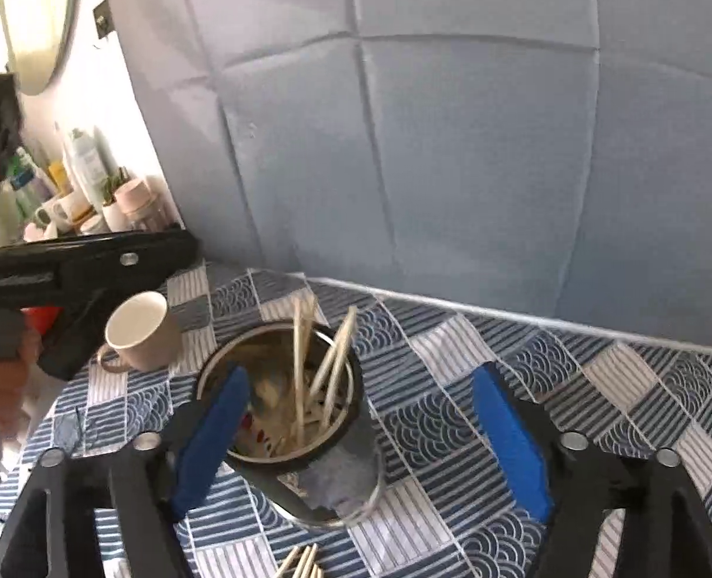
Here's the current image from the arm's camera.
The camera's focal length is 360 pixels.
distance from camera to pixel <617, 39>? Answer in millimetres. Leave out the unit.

173

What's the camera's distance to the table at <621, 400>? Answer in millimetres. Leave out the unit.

305

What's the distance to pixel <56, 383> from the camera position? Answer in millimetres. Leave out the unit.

409

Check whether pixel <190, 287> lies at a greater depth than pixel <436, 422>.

Yes.

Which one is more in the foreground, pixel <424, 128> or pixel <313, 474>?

pixel <313, 474>

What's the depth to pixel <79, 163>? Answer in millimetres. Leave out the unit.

507

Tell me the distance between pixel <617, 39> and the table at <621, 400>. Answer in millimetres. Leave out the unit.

354

